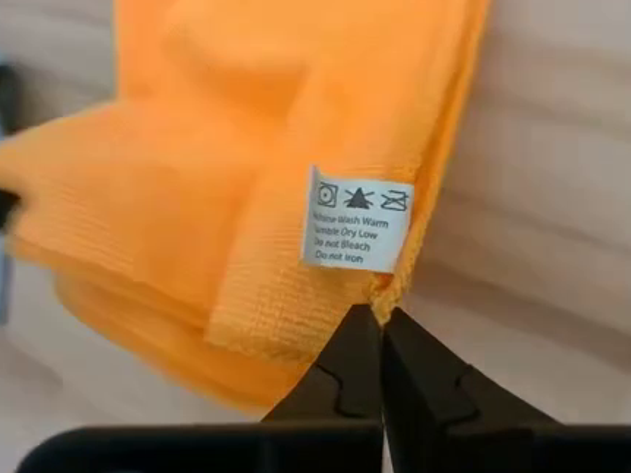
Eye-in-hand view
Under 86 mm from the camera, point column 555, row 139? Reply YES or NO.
NO.
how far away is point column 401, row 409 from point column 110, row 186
Approximately 121 mm.
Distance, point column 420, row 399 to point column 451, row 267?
Around 125 mm, point to point.
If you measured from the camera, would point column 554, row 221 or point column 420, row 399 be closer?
Point column 420, row 399.
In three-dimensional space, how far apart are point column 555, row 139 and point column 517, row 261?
Around 48 mm.
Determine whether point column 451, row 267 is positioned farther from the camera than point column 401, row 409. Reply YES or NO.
YES.
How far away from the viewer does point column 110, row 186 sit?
157 mm from the camera.
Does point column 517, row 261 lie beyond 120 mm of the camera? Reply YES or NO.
YES.
